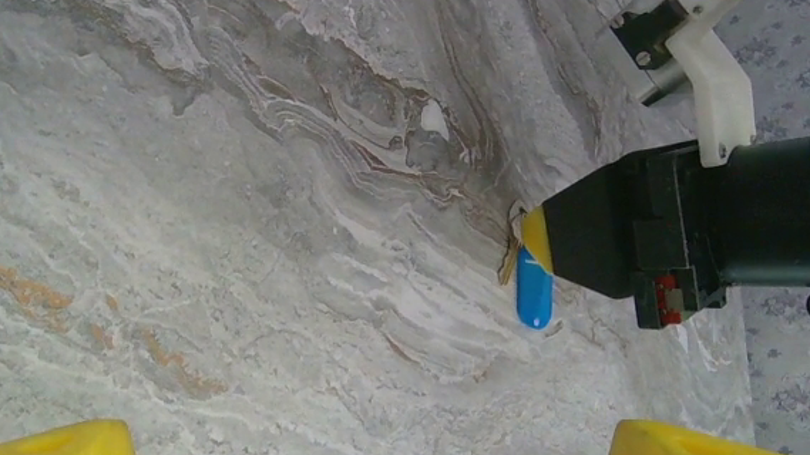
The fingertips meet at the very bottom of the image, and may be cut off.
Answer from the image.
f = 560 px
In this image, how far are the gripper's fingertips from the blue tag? Approximately 23.4 centimetres
